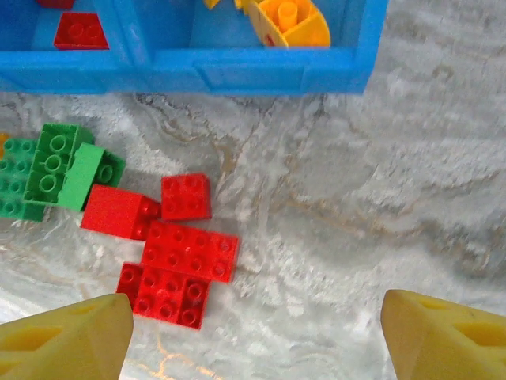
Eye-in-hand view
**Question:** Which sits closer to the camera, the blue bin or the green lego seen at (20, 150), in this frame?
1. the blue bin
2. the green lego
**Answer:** 1. the blue bin

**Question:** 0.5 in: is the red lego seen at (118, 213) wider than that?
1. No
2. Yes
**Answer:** 2. Yes

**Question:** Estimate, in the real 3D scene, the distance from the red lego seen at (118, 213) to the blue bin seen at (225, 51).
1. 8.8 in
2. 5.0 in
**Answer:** 2. 5.0 in

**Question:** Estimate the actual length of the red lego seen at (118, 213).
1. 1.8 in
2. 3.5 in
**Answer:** 1. 1.8 in

